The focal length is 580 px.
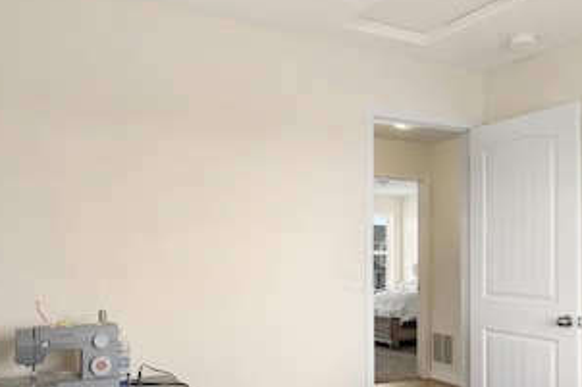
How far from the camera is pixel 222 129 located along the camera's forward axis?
2.91m

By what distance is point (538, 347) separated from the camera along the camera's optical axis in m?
3.02

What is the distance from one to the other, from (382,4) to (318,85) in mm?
522

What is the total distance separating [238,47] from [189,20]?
0.26 m

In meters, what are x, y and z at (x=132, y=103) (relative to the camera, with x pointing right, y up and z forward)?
(-0.71, 0.40, 2.73)

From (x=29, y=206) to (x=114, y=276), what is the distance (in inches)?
17.5

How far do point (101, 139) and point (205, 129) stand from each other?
1.58ft

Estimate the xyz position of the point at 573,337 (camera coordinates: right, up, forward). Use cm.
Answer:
(146, -75, 284)

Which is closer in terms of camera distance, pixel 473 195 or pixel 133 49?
pixel 133 49

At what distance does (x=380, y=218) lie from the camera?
1053cm

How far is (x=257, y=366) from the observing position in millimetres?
2863

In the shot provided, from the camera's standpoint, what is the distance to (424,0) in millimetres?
2932

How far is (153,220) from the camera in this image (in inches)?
106

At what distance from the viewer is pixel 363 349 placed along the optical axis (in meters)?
3.16

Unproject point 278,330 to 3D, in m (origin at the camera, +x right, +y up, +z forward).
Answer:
(-0.06, -0.71, 2.94)

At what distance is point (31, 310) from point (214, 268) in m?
0.81

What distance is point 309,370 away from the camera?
300 centimetres

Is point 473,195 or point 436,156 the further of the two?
point 436,156

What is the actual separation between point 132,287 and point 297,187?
3.25 feet

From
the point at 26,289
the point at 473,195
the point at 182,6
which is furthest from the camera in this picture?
the point at 473,195

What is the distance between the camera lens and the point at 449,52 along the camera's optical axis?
3.43 meters

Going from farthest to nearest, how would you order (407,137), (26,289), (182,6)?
(407,137)
(182,6)
(26,289)

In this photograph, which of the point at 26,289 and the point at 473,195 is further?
the point at 473,195
